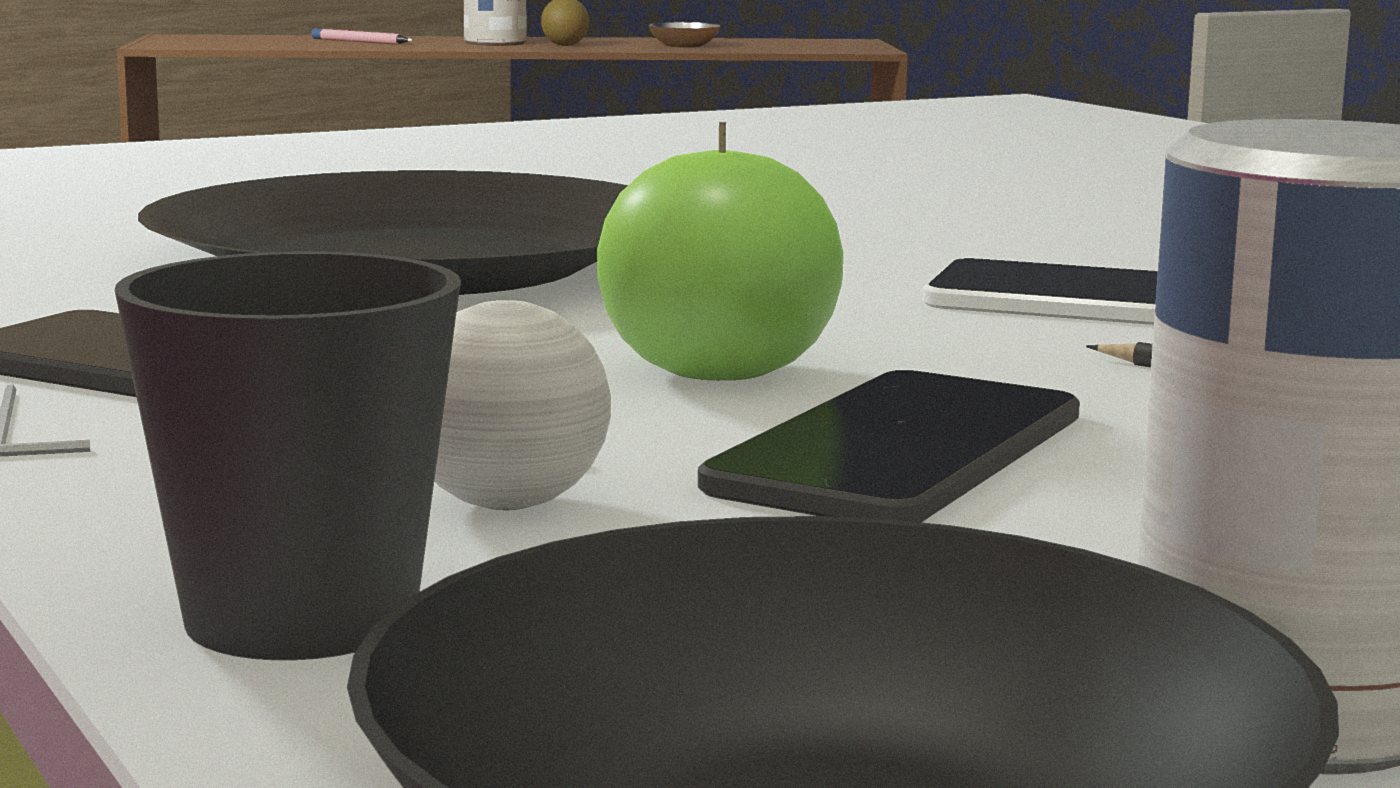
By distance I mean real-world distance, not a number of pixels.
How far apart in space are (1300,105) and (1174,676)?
365.2 centimetres

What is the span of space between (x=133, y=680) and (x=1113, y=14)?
3.934 m

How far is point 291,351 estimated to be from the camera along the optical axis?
44.2 cm

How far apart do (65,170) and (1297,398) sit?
910 mm

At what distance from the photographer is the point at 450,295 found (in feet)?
1.533

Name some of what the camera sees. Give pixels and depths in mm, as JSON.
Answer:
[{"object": "cup", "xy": [291, 438], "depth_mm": 450}, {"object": "plate", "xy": [404, 220], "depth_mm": 991}]

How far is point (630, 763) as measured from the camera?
0.407 meters

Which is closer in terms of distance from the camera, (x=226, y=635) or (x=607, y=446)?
(x=226, y=635)

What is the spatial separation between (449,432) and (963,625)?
170mm

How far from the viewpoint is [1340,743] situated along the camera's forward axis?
1.353 ft

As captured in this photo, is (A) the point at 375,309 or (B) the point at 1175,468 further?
(A) the point at 375,309

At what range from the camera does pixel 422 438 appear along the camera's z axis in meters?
0.471

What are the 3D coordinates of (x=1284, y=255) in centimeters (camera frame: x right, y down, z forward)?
(10.8, -2.6, 39.3)

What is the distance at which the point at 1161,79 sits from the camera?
4.148 meters

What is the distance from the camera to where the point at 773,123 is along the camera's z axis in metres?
1.421

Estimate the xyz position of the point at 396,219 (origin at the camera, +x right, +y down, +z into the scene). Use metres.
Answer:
(-0.142, -0.081, 0.991)

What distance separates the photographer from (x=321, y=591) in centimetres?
46.5

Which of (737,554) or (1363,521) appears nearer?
(1363,521)
